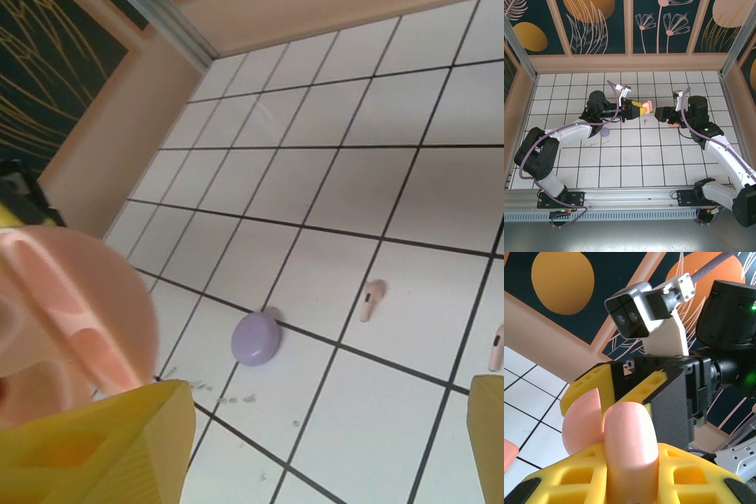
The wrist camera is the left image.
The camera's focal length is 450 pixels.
With respect to the gripper tips, the lateral displacement of the lilac case at x=255, y=337 is 0.061 m left.
The off-center distance of the open case at x=36, y=335 from the gripper centerline is 0.061 m left.
The up/down move of the end effector in its own frame that lines it up with the open case at x=36, y=335 is 0.013 m up.
